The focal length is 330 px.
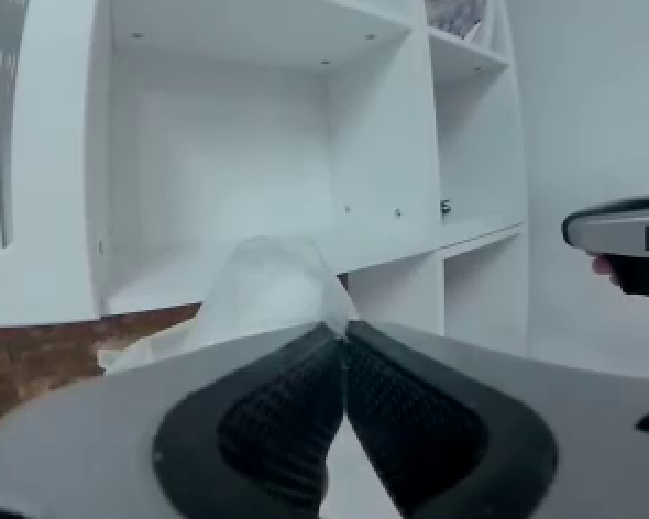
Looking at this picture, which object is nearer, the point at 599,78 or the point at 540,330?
the point at 599,78

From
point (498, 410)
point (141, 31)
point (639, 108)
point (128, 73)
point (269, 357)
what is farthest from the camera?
point (639, 108)

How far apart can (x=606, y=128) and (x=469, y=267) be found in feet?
1.730

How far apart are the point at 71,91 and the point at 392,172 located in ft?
1.355

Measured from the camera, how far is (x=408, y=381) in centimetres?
8.9

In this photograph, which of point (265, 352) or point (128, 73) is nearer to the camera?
point (265, 352)

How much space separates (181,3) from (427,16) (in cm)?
59.0

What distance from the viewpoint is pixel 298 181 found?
0.593m

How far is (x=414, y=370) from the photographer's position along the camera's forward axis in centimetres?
8.7

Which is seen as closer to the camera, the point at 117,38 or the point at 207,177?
the point at 117,38

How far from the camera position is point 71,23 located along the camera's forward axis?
0.580 feet

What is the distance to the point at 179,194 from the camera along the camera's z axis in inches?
19.24

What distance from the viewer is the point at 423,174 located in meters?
0.434

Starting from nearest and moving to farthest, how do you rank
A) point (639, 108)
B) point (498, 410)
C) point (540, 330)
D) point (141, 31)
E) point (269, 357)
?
1. point (498, 410)
2. point (269, 357)
3. point (141, 31)
4. point (639, 108)
5. point (540, 330)

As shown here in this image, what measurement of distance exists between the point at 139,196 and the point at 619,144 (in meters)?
1.060

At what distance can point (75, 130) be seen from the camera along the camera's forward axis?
7.99 inches

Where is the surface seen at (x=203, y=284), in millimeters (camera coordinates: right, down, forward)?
(-112, 26, 310)

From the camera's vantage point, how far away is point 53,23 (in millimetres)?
170

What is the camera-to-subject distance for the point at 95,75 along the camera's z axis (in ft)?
0.735

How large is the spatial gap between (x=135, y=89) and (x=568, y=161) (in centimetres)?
102.9

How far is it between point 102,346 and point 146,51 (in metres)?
0.494

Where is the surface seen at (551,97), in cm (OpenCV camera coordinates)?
(65.2, -42.3, 74.7)

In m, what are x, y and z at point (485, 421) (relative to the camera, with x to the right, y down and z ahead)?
(0.031, 0.034, 0.063)
